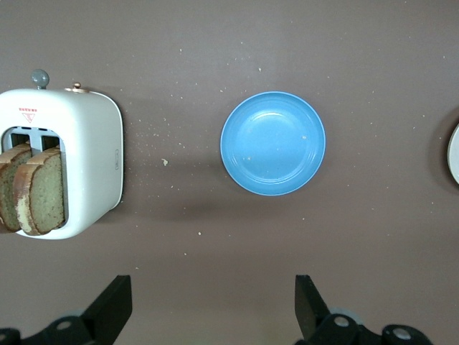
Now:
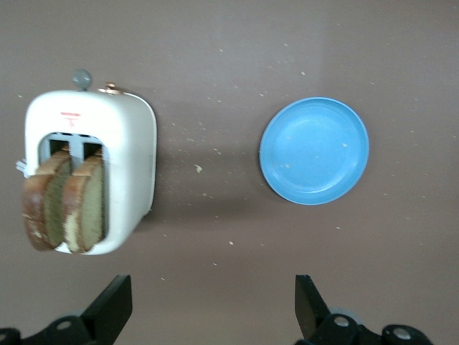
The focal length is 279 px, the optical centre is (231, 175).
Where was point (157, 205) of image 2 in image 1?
[128, 197]
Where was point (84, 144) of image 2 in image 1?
[43, 137]
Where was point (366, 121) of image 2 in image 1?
[325, 113]
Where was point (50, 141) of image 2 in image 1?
[12, 134]
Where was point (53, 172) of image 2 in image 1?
[9, 162]
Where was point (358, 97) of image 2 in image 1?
[315, 91]
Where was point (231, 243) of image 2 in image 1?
[200, 233]
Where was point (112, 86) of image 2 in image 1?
[77, 85]
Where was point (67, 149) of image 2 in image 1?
[29, 142]
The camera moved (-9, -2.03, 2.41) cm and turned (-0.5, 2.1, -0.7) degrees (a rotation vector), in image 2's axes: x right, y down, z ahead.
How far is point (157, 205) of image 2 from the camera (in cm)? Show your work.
Match in image 1: (128, 197)
Lens distortion: small
Corrected for the turn = (128, 197) rotated by (0.5, -2.1, 0.7) degrees = (116, 194)
Disparity in x = 116 − 157 = -41 px
Pixels from centre = 116 − 231 = -115 px
Depth = (focal length × move right − pixels from centre × move ahead) / disparity = (279 × (-9) − (-115) × 2.41) / (-41) = (-2511 − (-277.15)) / (-41) = -2233.85 / (-41) = 54.5 cm
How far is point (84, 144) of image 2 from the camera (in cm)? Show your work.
Match in image 1: (43, 137)
Lens distortion: small
Corrected for the turn = (43, 137) rotated by (0.5, -2.1, 0.7) degrees = (28, 131)
Disparity in x = 28 − 84 = -56 px
Pixels from centre = 28 − 231 = -203 px
Depth = (focal length × move right − pixels from centre × move ahead) / disparity = (279 × (-9) − (-203) × 2.41) / (-56) = (-2511 − (-489.23)) / (-56) = -2021.77 / (-56) = 36.1 cm
